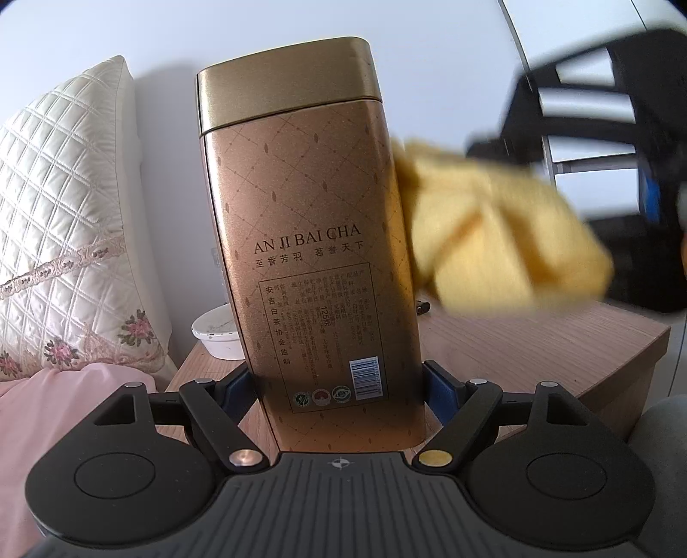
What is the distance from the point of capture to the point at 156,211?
0.427m

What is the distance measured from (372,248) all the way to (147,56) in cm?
58.5

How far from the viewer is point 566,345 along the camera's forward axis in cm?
19.3

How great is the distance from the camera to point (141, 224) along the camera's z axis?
0.399 metres

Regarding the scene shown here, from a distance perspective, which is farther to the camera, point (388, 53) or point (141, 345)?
point (388, 53)

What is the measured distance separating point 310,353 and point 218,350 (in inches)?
7.45

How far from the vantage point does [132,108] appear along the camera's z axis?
0.356m

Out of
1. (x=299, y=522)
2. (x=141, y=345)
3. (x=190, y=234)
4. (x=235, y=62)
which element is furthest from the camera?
(x=190, y=234)

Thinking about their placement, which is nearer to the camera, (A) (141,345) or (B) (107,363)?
(B) (107,363)

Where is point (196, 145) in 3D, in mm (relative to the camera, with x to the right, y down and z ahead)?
(-237, -230, 423)

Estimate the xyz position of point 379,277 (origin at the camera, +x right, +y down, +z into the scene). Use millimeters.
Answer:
(11, -4, 104)

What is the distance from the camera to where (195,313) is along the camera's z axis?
18.68 inches

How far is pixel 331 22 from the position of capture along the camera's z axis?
0.417m

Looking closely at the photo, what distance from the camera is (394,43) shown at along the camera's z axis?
0.450 m

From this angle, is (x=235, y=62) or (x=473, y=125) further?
(x=473, y=125)

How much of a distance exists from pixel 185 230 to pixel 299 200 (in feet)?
1.405

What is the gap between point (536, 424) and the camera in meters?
0.065

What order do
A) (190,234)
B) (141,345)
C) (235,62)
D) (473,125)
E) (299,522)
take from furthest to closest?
(473,125) > (190,234) > (141,345) > (235,62) > (299,522)

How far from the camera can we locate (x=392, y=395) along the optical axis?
11.4 centimetres

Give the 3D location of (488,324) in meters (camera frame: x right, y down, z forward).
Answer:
(0.135, 0.032, 0.277)

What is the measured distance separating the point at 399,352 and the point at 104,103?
0.496 meters

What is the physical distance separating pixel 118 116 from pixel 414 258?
1.551ft

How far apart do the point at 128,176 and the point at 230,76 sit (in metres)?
0.394
